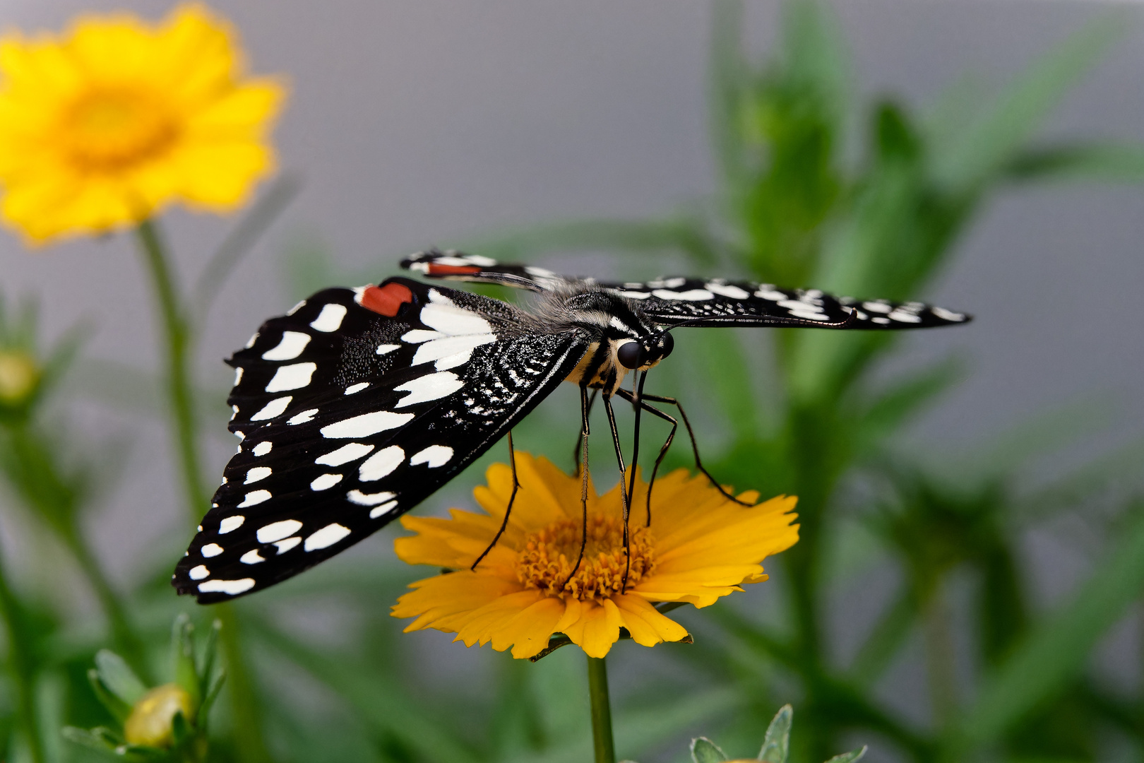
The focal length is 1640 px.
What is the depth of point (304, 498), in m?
0.152
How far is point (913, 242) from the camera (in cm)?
23.7
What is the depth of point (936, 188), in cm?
24.2
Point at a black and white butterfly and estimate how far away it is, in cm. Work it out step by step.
Location: (442, 393)
Edge pixels: (179, 565), (957, 314)
Size in pixels = sqrt((957 - 179)^2 + (565 - 314)^2) = 817 px
True size ≈ 8.3 cm
Distance = focal length * true size / size in pixels = 1640 * 8.3 / 817 = 16.7 cm
